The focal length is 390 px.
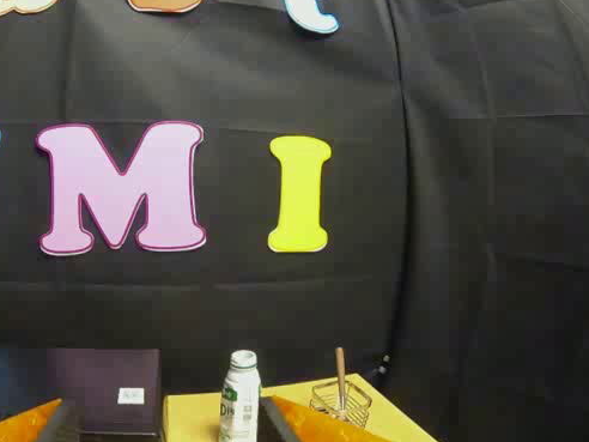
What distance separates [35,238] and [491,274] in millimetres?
1135

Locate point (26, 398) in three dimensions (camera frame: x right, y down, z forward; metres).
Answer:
(-0.281, 0.231, 0.317)

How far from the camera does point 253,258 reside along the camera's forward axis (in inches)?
35.89

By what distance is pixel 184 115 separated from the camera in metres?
0.838

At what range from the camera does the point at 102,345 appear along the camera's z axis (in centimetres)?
74.7

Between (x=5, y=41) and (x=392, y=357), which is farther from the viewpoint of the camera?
(x=392, y=357)

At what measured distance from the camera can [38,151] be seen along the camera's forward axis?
0.688 metres

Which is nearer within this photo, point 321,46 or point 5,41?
point 5,41

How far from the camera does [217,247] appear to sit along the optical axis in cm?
87.1

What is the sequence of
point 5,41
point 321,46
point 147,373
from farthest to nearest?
point 321,46, point 5,41, point 147,373

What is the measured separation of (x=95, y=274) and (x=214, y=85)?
0.574 meters

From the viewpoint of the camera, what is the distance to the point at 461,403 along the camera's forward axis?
3.180 ft

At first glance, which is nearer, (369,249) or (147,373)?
(147,373)

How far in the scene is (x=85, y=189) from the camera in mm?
736

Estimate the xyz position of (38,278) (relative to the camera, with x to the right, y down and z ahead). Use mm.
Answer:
(-528, 139, 687)

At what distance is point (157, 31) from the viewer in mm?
807

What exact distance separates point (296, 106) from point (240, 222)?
37.3 centimetres

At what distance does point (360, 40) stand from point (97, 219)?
3.158 feet

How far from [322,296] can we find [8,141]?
34.06 inches

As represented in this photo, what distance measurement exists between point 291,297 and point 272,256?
0.130 meters

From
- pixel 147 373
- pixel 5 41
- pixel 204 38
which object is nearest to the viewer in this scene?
pixel 147 373

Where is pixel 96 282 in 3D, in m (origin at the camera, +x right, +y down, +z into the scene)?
(-0.415, 0.150, 0.745)

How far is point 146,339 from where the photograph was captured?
0.793 meters
